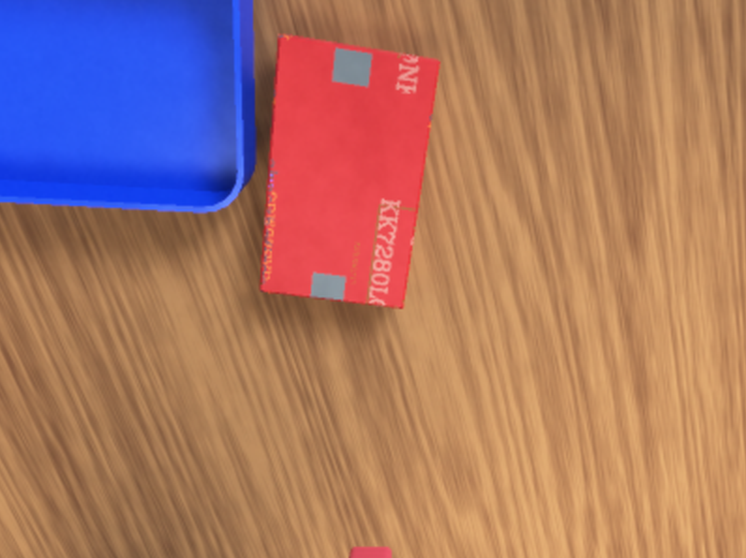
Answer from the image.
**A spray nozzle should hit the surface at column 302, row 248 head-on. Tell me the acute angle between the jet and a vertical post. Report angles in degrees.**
~0 deg.

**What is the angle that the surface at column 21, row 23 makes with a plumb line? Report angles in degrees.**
~90 deg.

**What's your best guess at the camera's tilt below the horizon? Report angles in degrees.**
~71 deg.

